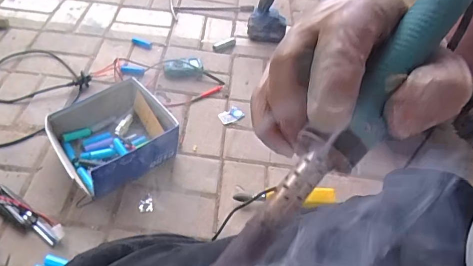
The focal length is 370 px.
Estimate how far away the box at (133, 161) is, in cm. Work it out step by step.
Opposite edges: (60, 162), (167, 108)
Real size ~ 25.8 cm
Apparent size = sqrt((167 - 60)**2 + (162 - 108)**2) = 120 px
Depth = focal length * real size / apparent size = 370 * 25.8 / 120 = 79.5 cm
